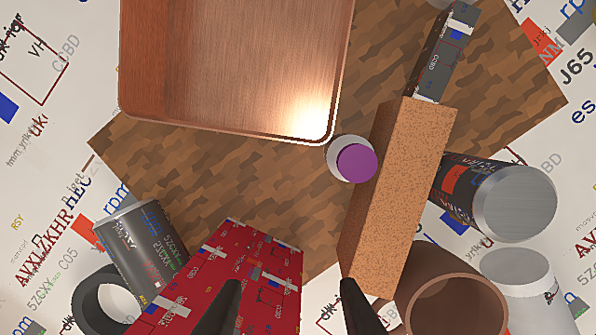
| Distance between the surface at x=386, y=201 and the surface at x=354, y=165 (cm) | 5.5 centimeters |
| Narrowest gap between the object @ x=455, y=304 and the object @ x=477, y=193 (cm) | 5.0 centimeters |
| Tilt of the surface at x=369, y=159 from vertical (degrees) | 90 degrees |
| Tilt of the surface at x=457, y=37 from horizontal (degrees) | 0 degrees |
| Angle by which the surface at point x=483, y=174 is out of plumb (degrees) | 1 degree |
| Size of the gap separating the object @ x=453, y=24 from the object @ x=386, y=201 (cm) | 0.4 centimeters |
